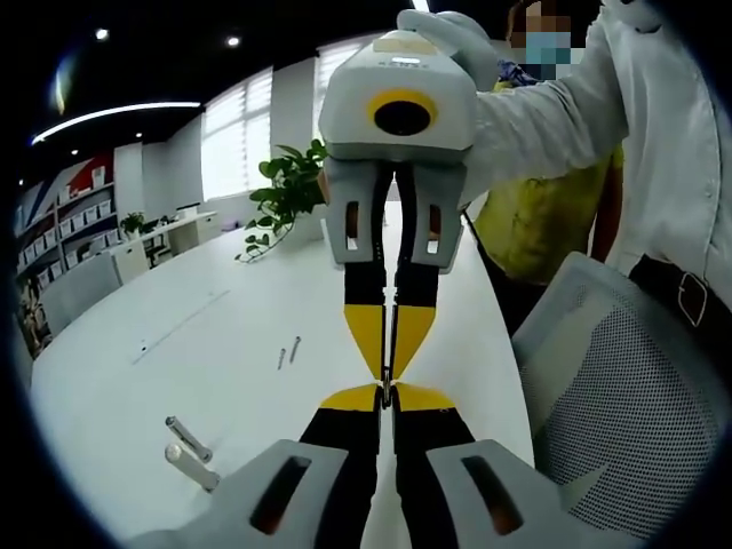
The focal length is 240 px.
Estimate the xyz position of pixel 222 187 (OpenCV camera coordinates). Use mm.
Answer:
(-2418, -1377, 2869)

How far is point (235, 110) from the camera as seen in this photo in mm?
2352

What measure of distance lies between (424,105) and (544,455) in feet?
1.05

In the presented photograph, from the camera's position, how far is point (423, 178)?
0.428 feet

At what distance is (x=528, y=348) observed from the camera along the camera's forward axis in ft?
0.93

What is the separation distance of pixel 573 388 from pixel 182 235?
3.76m

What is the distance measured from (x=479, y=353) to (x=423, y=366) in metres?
0.08

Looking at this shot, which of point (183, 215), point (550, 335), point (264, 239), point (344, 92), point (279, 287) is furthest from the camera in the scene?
point (183, 215)

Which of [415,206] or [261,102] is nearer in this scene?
[415,206]

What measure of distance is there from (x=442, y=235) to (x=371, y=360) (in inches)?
3.22

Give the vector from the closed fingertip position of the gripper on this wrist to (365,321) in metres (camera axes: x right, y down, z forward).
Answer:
(-0.013, -0.035, 0.016)

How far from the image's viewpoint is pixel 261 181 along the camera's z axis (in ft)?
8.74

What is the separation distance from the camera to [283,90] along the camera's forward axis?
81.05 inches

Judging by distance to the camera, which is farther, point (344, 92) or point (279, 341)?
point (279, 341)

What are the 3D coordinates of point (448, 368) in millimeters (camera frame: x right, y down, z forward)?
(81, 111, 276)

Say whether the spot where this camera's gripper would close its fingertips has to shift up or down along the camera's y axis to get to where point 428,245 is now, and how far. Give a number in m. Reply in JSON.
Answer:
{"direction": "up", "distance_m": 0.077}

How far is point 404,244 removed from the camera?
0.14 m

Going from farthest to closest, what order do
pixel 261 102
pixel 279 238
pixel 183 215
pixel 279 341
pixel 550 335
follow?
pixel 183 215, pixel 261 102, pixel 279 238, pixel 279 341, pixel 550 335

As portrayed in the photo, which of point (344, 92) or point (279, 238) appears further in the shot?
point (279, 238)

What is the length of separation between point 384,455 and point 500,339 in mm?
235

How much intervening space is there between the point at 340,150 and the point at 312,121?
2.71 m

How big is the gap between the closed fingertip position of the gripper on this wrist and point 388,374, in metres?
0.02

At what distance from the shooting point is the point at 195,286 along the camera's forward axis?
49.7 centimetres

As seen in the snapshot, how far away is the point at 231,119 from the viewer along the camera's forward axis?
95.20 inches

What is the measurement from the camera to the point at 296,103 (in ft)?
6.86

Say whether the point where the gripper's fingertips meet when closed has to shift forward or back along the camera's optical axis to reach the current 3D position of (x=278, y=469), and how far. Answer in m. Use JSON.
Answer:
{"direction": "back", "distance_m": 0.071}

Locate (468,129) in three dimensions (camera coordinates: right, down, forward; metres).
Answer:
(0.040, -0.069, 0.092)
